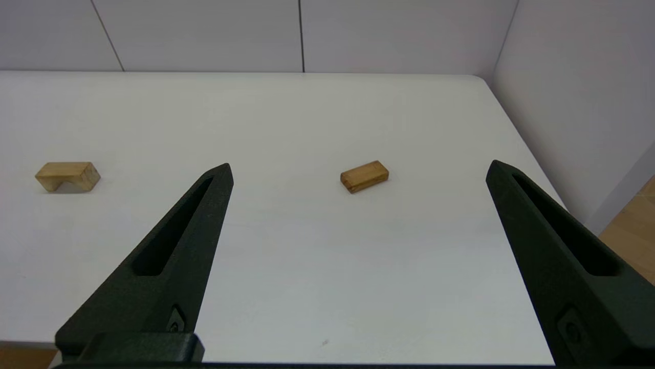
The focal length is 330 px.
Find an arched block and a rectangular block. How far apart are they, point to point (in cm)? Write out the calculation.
Arched block: at (67, 176), depth ≈ 42.2 cm
Rectangular block: at (364, 176), depth ≈ 43.9 cm
Gap in the image plane ≈ 38.4 cm
Depth gap = 43.9 - 42.2 = 1.7 cm
Total distance = √(gap in the image plane² + depth gap²) = √(38.4² + 1.7²) = 38.4 cm
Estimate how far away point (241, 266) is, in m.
0.357
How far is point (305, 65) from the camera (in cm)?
70.7
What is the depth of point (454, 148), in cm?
51.0
